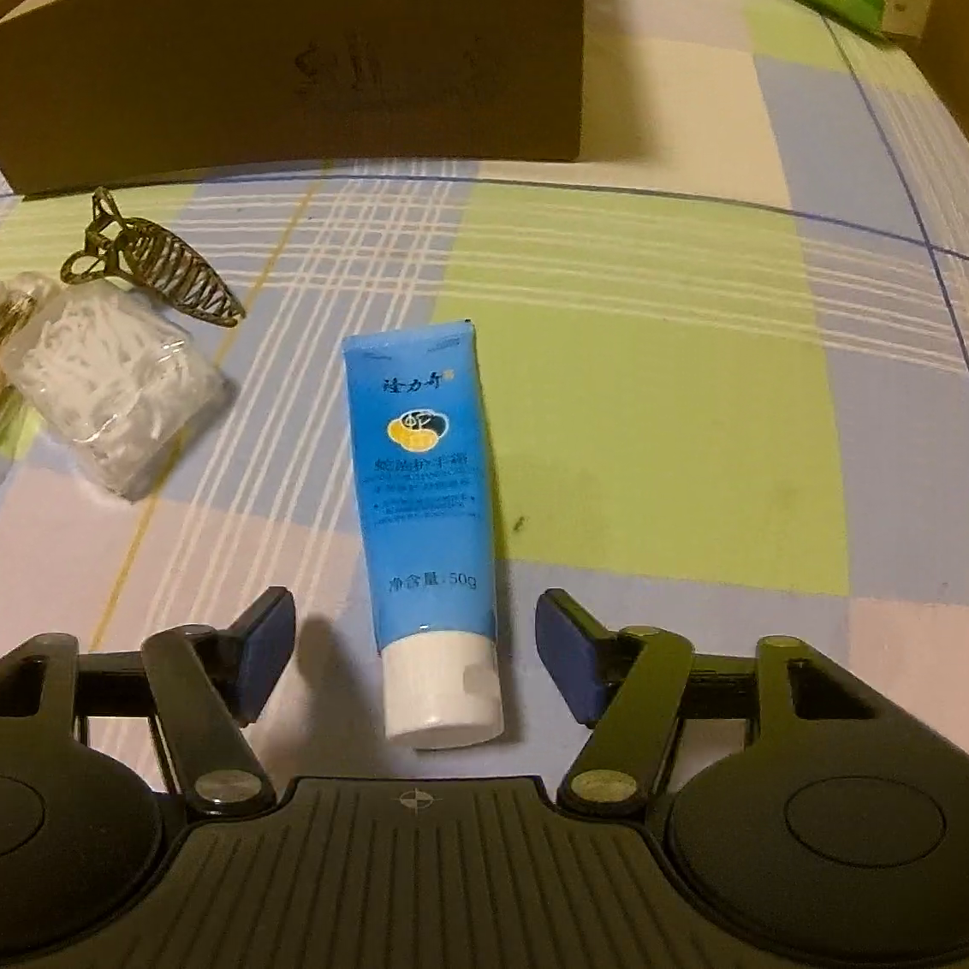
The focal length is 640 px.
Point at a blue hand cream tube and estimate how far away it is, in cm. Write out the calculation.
Location: (419, 445)
Edge pixels: (362, 544), (490, 530)
Span in the image = √((490 − 362)² + (544 − 530)²) = 129 px
Physical span ≈ 3.4 cm
Depth = focal length × physical span / span in the image = 640 × 3.4 / 129 = 16.9 cm
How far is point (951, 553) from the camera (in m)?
0.155
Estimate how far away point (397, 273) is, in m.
0.246
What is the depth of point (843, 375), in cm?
19.4
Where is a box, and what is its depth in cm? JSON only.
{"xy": [353, 8], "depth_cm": 21.1}
